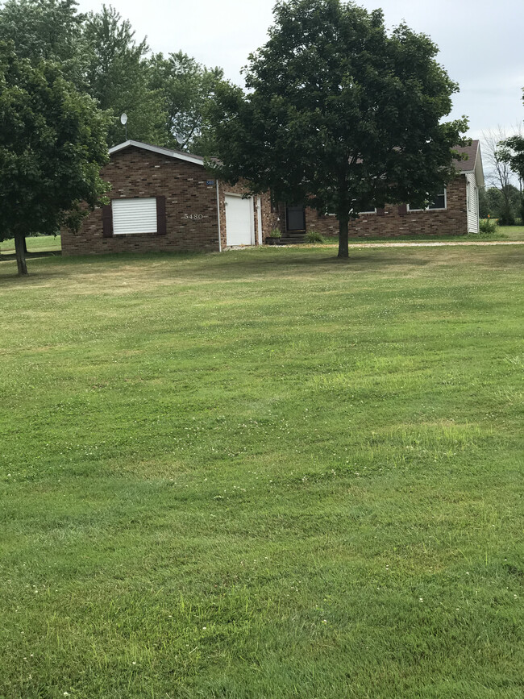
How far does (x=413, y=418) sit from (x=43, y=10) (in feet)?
142

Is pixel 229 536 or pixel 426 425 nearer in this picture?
pixel 229 536

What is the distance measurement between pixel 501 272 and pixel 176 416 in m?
13.7

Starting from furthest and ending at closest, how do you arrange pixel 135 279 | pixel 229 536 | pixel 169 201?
1. pixel 169 201
2. pixel 135 279
3. pixel 229 536

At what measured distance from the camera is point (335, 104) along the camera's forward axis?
2314 cm

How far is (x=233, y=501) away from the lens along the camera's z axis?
4.77 meters

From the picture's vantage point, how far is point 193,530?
171 inches

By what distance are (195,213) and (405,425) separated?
25876mm

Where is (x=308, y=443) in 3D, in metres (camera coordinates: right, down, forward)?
(0.37, 0.75, 5.91)

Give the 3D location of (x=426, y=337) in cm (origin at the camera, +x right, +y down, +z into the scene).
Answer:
(224, -17, 1009)

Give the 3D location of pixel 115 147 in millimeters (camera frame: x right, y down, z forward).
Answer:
(-6125, -8470, 30938)

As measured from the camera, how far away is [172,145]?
59656 millimetres

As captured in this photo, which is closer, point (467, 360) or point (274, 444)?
point (274, 444)

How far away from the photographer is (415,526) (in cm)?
423

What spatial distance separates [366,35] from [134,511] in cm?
2255

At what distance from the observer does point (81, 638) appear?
10.7 ft

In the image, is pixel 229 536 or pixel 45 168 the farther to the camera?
pixel 45 168

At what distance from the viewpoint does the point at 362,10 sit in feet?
78.9

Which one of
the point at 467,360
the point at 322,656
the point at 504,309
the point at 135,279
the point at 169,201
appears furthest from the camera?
the point at 169,201

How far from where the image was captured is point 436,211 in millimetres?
35688

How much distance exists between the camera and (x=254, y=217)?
35312 millimetres

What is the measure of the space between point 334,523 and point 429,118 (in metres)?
21.4

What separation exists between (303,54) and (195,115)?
40169 millimetres
